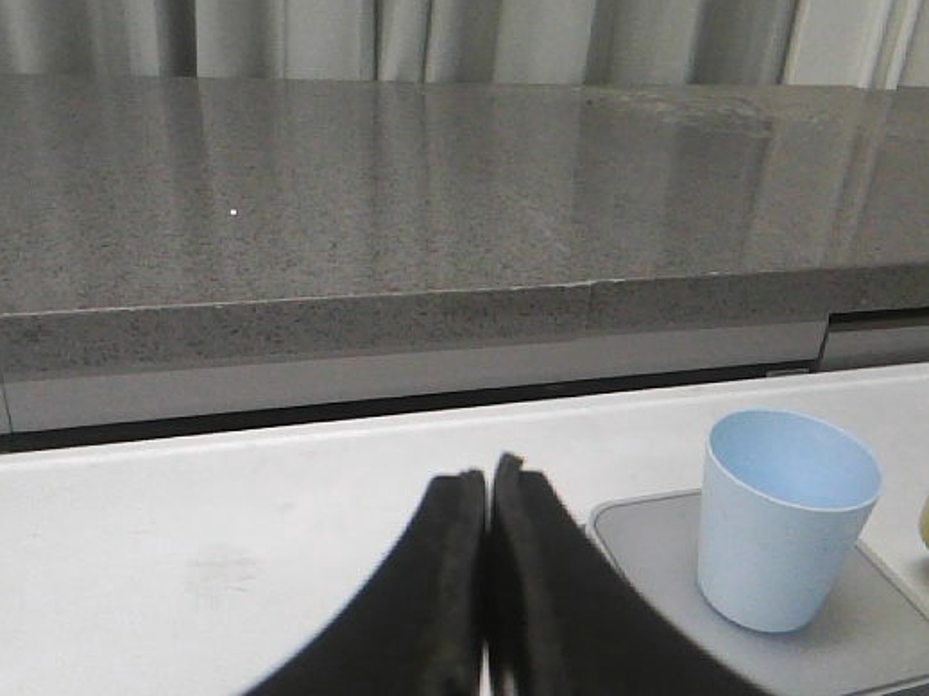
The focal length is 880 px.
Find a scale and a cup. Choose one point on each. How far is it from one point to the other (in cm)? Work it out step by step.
Scale: at (872, 666), depth ≈ 39.2 cm
Cup: at (793, 482), depth ≈ 41.2 cm
Difference across the image ≈ 8.3 cm
Depth difference = 41.2 - 39.2 = 2.0 cm
Distance = √(difference across the image² + depth difference²) = √(8.3² + 2.0²) = 8.5 cm
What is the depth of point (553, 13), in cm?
115.9
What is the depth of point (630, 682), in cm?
6.9
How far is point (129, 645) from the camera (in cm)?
41.8
